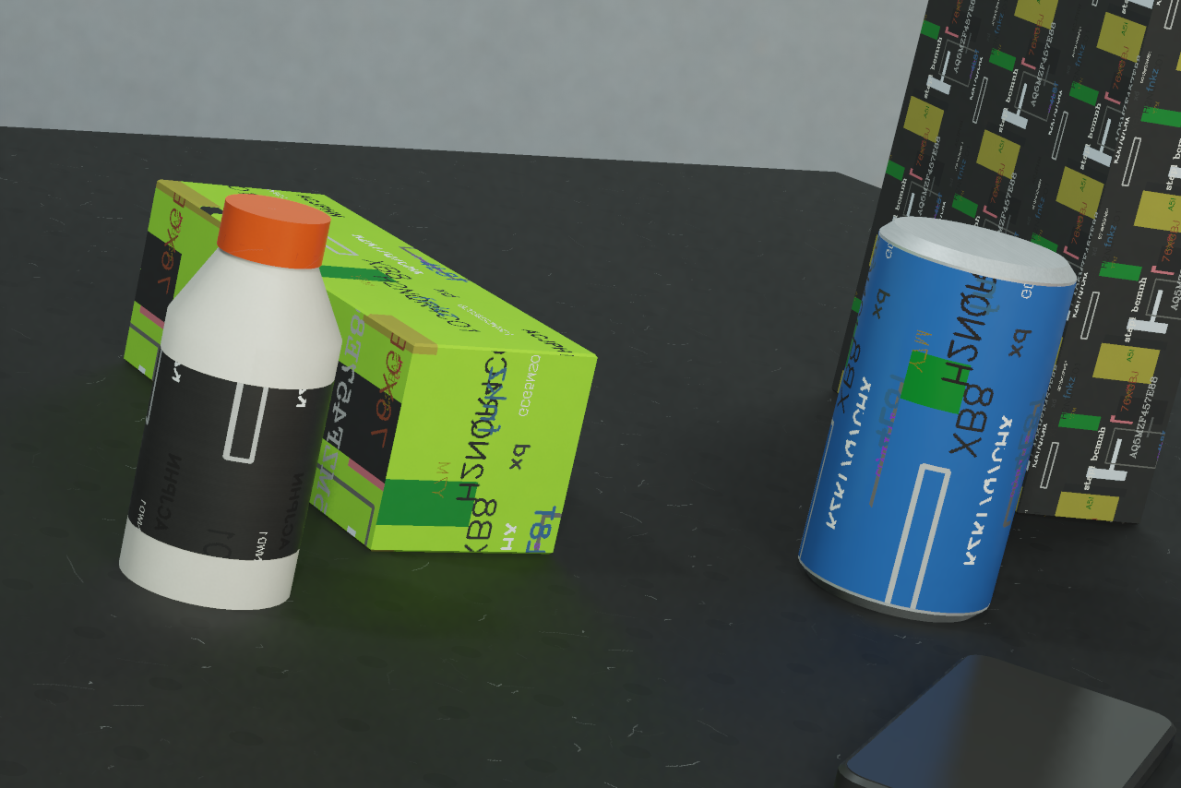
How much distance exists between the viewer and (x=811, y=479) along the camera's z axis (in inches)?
43.77

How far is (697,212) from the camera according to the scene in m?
1.599

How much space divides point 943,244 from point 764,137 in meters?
2.962

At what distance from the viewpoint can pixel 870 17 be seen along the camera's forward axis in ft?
12.587

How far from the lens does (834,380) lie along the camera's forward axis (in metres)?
1.260

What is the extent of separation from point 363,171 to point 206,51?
2537mm

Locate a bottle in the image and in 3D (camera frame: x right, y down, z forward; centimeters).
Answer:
(236, 414), at (-9.8, 0.6, 81.7)

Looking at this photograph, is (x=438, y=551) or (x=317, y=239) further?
(x=438, y=551)

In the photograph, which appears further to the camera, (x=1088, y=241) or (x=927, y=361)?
(x=1088, y=241)

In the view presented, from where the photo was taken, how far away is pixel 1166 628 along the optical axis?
1.023 m

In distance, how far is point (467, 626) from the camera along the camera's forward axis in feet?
2.837

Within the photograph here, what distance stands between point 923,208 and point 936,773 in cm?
44.2

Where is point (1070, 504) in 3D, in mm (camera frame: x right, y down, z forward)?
(184, 42, 1137)

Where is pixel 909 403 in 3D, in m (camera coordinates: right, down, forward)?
(0.102, 0.003, 0.949)

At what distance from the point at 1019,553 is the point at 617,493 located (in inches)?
6.06

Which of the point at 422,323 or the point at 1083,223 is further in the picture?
the point at 1083,223

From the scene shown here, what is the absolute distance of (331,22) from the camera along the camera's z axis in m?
3.950

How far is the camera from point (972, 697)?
2.880 ft
